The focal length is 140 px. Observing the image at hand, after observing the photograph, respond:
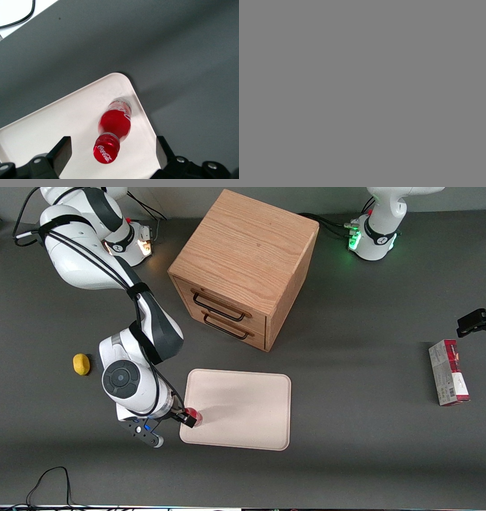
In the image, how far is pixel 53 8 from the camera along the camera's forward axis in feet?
1.017

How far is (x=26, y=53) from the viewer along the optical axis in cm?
32.5

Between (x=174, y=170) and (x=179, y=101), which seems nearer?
(x=174, y=170)

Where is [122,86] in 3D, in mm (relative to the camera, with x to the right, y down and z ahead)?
(3, -7, 320)

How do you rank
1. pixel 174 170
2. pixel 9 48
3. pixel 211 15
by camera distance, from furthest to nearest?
pixel 9 48 > pixel 211 15 > pixel 174 170

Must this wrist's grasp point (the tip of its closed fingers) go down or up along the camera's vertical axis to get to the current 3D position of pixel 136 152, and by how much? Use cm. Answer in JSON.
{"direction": "down", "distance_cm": 9.4}

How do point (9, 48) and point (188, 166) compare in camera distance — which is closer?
point (188, 166)

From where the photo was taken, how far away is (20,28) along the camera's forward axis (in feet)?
1.047

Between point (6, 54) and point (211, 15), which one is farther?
point (6, 54)

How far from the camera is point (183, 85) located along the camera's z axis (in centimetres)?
31.5

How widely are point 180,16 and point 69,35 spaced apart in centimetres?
24.1

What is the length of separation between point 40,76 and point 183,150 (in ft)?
1.219

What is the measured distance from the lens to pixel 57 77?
328mm

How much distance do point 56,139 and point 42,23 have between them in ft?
0.880

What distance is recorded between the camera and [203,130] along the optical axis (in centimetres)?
32.4

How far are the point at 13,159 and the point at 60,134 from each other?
141mm

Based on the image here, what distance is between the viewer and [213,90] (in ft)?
1.025

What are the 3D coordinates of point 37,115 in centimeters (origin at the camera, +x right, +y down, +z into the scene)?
(-20.0, 6.2, 34.1)

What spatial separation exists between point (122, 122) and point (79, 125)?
169 millimetres

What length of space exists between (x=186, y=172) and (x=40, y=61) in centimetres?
34.7

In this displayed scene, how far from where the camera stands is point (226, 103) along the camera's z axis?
0.314 metres

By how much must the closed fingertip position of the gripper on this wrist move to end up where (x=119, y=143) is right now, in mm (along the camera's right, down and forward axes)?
(7, 9, 11)

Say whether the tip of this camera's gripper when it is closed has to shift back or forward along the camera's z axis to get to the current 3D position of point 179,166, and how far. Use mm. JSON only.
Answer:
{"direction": "back", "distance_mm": 67}

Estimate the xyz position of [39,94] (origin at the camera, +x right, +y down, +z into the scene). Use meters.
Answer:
(-0.192, 0.011, 0.335)

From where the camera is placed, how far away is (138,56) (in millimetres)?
313

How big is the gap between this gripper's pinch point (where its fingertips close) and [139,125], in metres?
0.183

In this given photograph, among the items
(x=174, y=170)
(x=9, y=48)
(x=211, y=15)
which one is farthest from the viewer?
(x=9, y=48)
